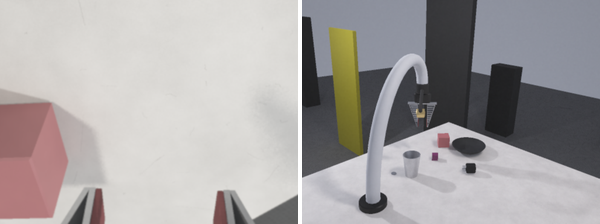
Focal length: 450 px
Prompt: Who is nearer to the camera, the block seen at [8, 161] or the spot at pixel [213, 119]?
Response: The block seen at [8, 161]

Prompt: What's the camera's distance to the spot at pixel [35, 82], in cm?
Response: About 28.2 centimetres

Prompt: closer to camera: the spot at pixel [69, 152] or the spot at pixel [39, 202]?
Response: The spot at pixel [39, 202]

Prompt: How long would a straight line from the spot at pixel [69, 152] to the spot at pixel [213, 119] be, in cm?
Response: About 10.5 centimetres

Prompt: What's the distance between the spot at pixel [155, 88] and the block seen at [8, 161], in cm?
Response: About 9.7 centimetres

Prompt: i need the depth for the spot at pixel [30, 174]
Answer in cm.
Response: About 25.8 centimetres

